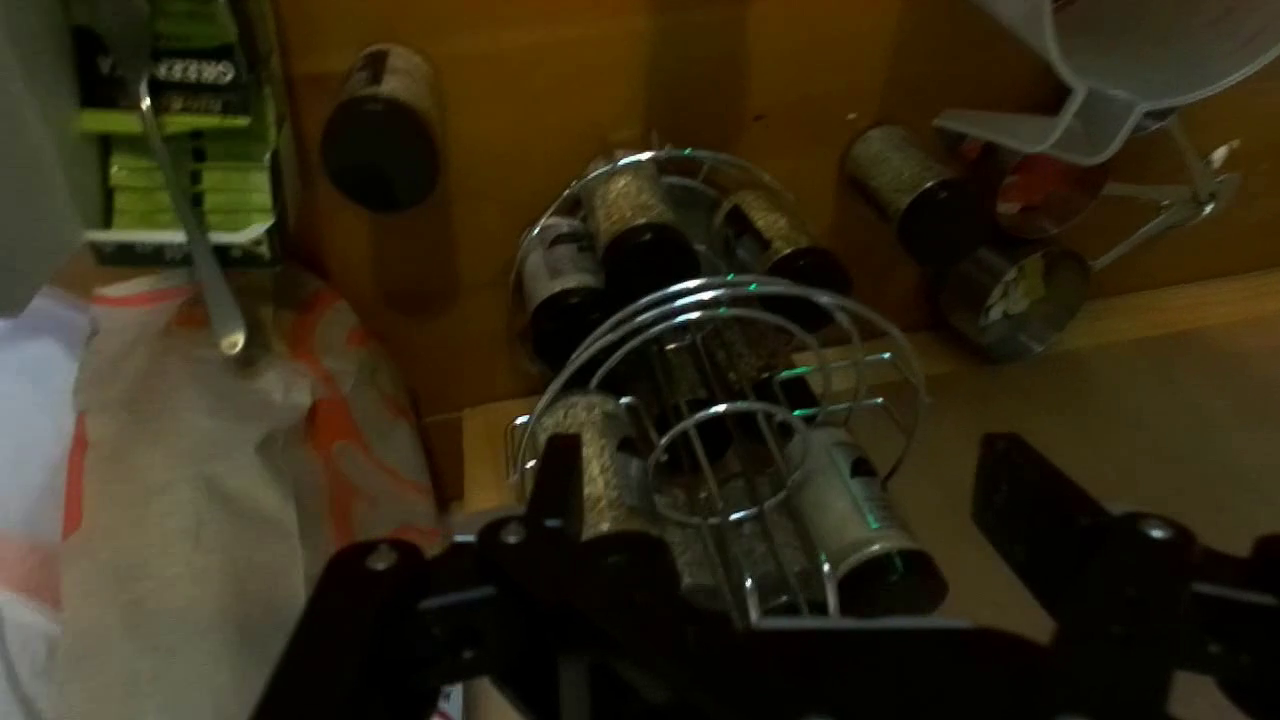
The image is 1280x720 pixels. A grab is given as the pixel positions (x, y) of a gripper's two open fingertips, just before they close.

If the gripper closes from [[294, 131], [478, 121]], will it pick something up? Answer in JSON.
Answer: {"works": true}

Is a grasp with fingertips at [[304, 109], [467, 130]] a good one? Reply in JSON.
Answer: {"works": true}

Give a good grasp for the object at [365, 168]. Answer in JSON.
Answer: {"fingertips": [[301, 104], [467, 156]]}

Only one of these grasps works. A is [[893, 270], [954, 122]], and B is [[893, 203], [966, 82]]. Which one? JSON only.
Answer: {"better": "A", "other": "finger_hits_object"}

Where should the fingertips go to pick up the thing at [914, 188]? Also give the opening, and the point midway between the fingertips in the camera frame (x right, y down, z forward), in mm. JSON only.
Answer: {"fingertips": [[874, 249], [974, 151]], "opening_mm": 67, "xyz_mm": [143, -84, 382]}

